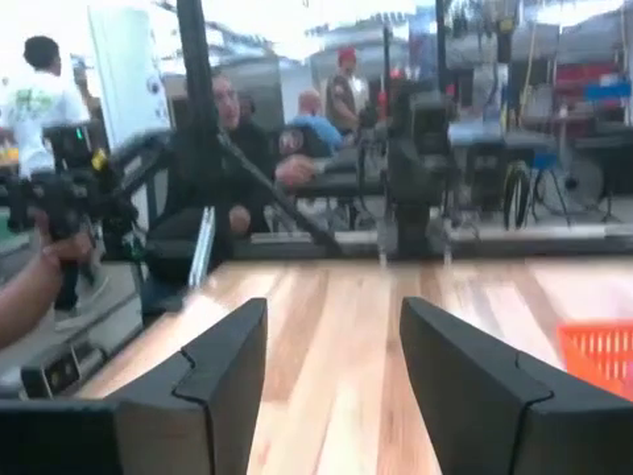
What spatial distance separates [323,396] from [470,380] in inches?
14.42

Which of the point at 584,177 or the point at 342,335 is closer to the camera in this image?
the point at 342,335

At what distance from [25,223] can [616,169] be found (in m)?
4.34

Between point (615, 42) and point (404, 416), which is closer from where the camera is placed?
point (404, 416)

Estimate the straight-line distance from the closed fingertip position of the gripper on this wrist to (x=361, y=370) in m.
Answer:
0.37

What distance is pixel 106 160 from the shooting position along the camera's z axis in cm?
79.0

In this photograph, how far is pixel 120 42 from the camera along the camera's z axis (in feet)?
8.61

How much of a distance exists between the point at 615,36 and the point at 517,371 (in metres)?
4.41

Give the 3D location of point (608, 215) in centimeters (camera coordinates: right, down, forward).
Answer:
(243.0, -18.1, 367.3)

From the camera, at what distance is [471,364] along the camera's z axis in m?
0.07

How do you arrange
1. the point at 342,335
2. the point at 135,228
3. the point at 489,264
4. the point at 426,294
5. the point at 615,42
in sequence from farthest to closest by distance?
the point at 615,42 > the point at 135,228 > the point at 489,264 > the point at 426,294 > the point at 342,335

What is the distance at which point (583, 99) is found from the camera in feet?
11.72

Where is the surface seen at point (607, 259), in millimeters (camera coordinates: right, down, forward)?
(457, 34, 693)

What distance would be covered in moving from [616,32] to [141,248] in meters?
4.08

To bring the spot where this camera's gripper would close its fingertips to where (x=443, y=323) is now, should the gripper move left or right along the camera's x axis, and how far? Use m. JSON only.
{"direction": "right", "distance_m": 0.021}

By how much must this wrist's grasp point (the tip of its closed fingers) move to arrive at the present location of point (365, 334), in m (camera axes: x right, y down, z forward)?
(0.055, 0.099, 0.415)

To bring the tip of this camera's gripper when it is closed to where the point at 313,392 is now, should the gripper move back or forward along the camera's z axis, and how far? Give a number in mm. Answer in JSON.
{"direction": "forward", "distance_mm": 313}

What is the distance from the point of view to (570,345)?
388 millimetres

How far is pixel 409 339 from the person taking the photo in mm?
100

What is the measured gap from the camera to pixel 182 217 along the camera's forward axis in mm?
929

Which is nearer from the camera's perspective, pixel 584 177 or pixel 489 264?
pixel 489 264

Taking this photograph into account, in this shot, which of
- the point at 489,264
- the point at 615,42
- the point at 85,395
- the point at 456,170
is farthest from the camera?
the point at 615,42

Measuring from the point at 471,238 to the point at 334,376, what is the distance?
17.84 inches

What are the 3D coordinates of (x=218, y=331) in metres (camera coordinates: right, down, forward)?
(-0.019, 0.018, 0.082)

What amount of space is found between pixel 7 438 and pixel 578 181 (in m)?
4.38

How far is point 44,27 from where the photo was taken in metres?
2.61

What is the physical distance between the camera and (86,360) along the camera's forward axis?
1.533 feet
